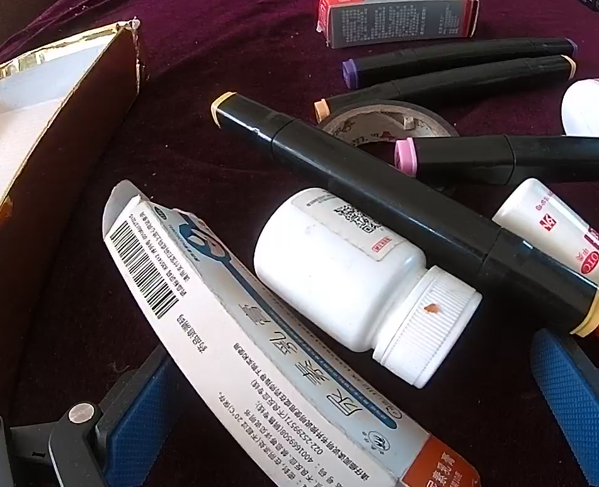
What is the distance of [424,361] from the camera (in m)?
0.075

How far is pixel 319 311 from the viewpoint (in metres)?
0.086

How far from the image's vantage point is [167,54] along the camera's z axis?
22.8 centimetres

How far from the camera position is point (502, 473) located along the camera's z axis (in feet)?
0.269

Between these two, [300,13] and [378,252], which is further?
[300,13]

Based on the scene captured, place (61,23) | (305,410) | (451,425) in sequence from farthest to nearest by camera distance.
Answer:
(61,23), (451,425), (305,410)

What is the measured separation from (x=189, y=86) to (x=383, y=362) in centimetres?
18.2

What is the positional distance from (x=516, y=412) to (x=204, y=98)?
194mm

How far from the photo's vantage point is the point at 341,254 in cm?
8.4

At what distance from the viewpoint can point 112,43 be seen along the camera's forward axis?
172mm

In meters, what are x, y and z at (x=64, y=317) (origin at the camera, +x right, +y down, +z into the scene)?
(-0.094, 0.030, 0.131)

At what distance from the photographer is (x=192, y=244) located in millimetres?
104

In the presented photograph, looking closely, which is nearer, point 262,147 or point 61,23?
point 262,147

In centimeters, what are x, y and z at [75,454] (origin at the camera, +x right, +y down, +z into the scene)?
(-4.8, 4.3, 6.2)

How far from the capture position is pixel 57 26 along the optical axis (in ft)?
1.025

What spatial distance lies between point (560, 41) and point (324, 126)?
15.6 cm

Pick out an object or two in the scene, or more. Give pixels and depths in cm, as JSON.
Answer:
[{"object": "black marker", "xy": [399, 210], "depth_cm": 9.1}, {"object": "tape roll", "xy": [387, 125], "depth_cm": 13.8}, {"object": "long white medicine carton", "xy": [261, 361], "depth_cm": 7.9}, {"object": "red-grey carton", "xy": [399, 14], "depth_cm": 18.4}, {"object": "white pill bottle", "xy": [361, 282], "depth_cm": 8.1}]

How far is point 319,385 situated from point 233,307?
0.086 ft
